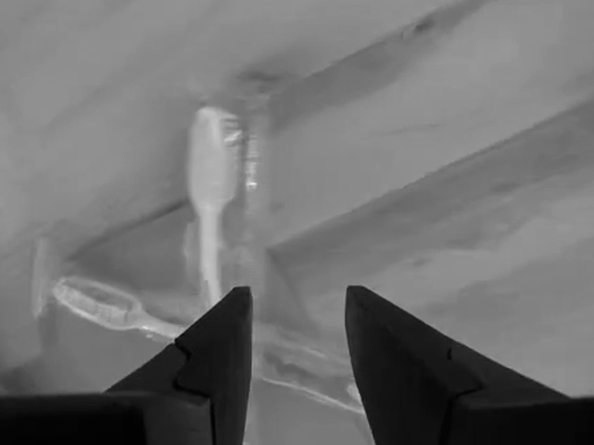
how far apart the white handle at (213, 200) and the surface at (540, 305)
around 12.6 centimeters

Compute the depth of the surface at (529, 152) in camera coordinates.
around 15.2 centimeters

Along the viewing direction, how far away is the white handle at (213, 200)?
around 14.9 centimeters

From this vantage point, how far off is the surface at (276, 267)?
around 16.0 centimeters

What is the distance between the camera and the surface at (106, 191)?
around 15.0 centimeters

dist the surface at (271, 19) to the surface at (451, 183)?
around 8.0 centimeters

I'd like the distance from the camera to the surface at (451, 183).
around 15.4 centimeters

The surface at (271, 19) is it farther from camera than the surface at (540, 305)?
no

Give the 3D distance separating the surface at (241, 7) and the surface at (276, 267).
around 8.7 centimeters

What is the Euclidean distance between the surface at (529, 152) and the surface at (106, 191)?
around 14.5 centimeters

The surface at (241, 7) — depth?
around 13.4 centimeters

